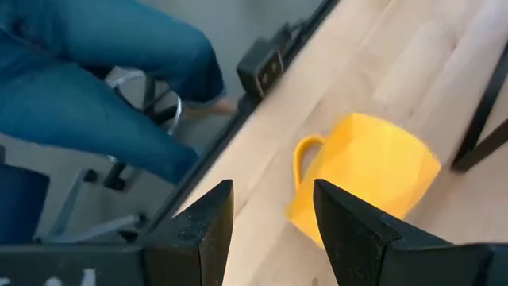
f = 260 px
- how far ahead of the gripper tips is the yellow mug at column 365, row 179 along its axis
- 6.1 cm.
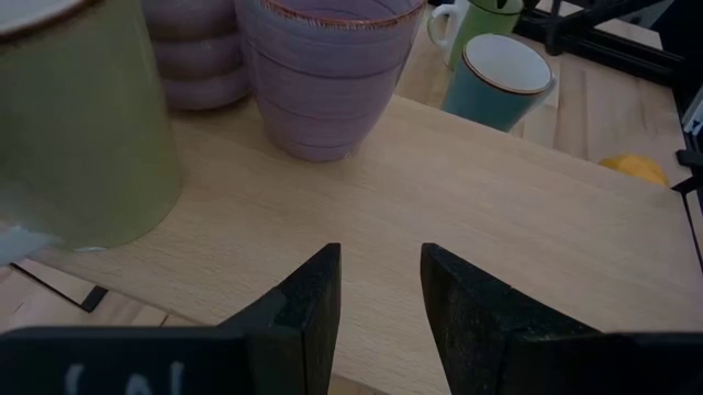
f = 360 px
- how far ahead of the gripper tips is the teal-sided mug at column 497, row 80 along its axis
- 28.1 cm.
